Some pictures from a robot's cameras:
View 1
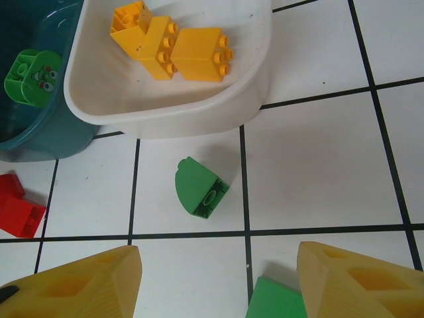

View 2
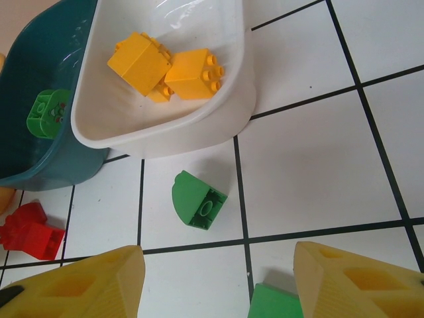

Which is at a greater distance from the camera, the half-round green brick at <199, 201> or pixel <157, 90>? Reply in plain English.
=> Looks like pixel <157, 90>.
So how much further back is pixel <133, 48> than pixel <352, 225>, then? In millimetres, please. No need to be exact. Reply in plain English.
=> 58 mm behind.
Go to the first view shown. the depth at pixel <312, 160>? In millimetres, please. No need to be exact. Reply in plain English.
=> It's about 190 mm away.
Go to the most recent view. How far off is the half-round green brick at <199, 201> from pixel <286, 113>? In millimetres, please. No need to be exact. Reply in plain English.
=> Best guess: 101 mm.
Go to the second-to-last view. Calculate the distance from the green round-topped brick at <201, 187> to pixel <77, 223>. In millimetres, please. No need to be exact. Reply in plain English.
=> About 140 mm, straight-line.
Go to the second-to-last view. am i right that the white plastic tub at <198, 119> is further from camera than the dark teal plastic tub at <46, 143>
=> No.
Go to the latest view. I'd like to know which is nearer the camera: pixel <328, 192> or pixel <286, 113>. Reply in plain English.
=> The nearer one is pixel <328, 192>.
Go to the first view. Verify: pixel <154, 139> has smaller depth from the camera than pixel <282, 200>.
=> No.
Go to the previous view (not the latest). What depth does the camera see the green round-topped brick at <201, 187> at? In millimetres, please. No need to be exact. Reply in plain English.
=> I'd estimate 177 mm.
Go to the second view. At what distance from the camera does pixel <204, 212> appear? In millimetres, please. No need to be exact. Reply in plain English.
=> I'd estimate 196 mm.
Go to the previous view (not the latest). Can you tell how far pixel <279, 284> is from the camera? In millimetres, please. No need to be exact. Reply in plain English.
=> Around 162 mm.
